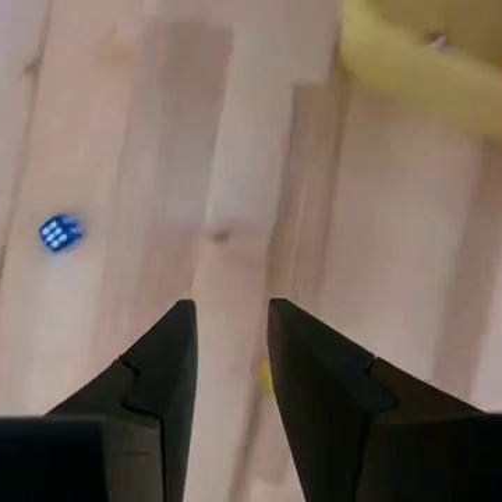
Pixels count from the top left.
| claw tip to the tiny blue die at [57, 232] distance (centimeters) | 12.1 |
